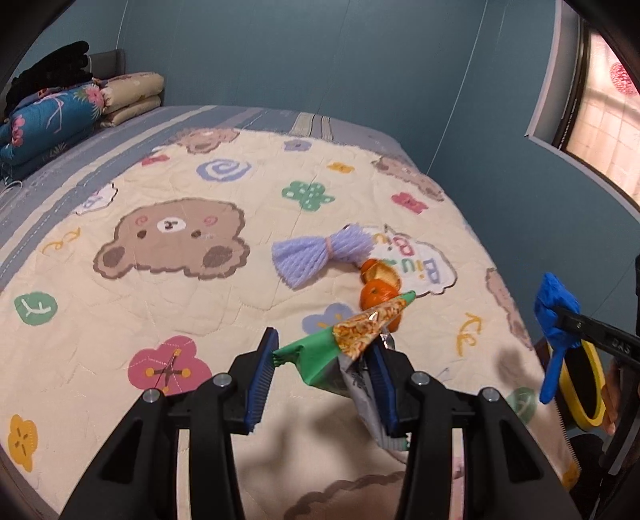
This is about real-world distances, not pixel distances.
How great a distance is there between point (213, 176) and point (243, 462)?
1.529ft

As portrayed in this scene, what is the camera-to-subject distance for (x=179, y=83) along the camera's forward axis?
1175 mm

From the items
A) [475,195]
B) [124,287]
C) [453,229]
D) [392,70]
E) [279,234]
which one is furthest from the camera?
[392,70]

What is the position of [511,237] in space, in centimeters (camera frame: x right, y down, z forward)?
(75.3, -13.7, 74.5)

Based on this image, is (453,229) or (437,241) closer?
(437,241)

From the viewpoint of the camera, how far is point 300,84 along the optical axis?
1.25m

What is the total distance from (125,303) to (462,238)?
0.57 metres

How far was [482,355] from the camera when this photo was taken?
0.25 metres

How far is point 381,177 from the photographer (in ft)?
1.81

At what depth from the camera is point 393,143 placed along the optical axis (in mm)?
1210

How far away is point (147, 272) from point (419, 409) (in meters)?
0.31

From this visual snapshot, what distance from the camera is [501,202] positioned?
0.82 meters

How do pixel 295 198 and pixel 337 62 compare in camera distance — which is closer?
pixel 295 198

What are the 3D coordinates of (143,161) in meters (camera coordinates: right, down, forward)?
(-0.424, -0.264, 0.432)

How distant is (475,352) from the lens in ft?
0.83

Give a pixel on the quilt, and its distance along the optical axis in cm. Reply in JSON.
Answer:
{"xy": [160, 288], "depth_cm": 23.8}

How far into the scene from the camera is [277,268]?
290 mm

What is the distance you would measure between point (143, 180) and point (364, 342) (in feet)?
1.72
